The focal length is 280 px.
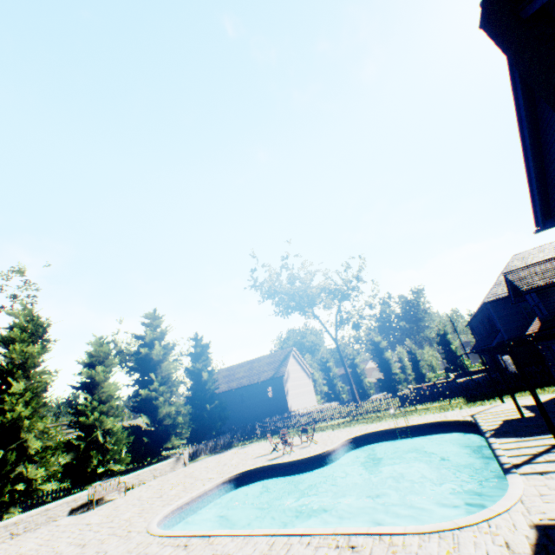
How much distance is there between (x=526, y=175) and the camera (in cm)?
964

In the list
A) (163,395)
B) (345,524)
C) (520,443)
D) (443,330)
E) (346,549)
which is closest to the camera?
(346,549)

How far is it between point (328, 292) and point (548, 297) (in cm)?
2690

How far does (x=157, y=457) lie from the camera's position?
23.2 metres

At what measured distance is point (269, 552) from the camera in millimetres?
6535

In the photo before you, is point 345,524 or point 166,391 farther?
point 166,391

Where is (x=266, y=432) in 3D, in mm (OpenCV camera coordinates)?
(-1225, 17493, 31359)

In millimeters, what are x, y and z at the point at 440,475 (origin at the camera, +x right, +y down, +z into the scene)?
(8908, 10856, 15203)

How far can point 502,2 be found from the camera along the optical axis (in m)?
7.43

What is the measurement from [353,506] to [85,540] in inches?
459

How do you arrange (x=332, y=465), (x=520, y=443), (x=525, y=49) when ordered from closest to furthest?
(x=525, y=49), (x=520, y=443), (x=332, y=465)

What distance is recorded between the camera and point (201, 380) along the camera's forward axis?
31.5 meters

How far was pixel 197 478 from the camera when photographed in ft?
53.1

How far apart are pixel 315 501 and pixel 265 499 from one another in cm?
265

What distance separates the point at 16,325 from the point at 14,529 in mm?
10598

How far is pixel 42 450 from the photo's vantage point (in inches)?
636

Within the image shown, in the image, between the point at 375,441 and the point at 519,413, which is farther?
the point at 375,441

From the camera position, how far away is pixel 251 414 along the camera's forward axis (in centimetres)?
4141

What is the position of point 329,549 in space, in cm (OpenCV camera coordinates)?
(115, 598, 610)

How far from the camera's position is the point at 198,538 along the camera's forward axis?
27.0 ft

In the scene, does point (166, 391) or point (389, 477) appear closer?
point (389, 477)

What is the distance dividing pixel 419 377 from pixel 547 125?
48480 mm

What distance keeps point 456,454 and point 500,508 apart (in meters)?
11.7
